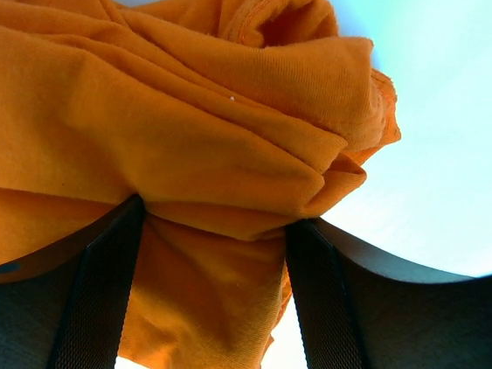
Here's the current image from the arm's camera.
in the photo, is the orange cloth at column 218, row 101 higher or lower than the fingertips Higher
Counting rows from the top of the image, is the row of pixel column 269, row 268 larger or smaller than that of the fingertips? Larger
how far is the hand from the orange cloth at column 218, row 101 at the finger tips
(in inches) About 2.1 in
